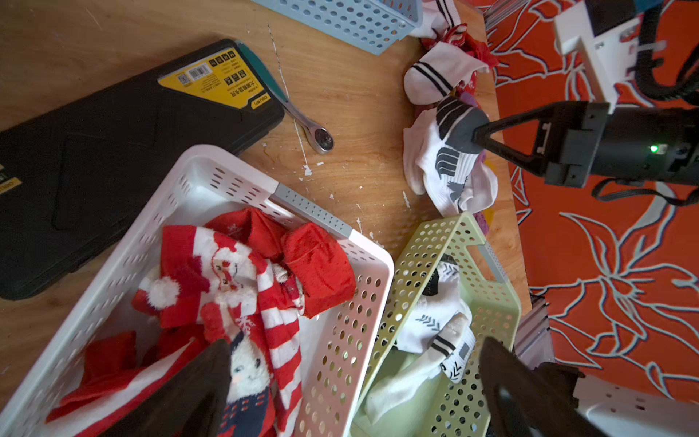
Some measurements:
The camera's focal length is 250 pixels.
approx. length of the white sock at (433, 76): 11.8 cm
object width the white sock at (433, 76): 7.8 cm
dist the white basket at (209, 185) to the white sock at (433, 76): 36.5 cm
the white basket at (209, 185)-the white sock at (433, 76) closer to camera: The white basket
